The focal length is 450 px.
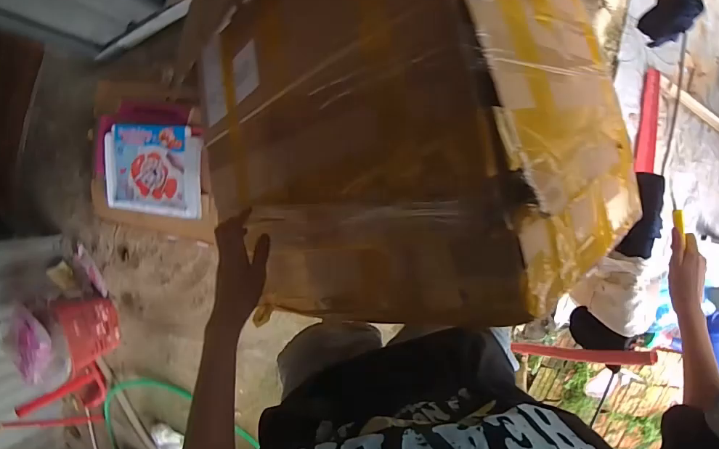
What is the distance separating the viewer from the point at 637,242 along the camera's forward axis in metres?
0.703

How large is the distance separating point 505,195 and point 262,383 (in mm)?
1494

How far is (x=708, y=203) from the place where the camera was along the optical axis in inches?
53.35

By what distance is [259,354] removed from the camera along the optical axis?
5.136 ft

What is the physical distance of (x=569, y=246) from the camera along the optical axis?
15.76 inches

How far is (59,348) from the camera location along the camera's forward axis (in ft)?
4.087

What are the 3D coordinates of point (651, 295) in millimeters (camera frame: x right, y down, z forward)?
(603, 171, 789)

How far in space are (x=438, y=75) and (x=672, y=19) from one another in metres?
0.723

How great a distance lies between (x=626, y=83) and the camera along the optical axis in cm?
140.4

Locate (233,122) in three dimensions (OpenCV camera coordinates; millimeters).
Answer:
(-206, -158, 686)

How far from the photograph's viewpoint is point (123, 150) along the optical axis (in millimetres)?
1453

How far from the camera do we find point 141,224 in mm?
1575

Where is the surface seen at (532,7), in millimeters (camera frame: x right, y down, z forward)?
(184, -234, 415)

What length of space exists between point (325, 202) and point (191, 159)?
1046 mm

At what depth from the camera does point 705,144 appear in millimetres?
1371
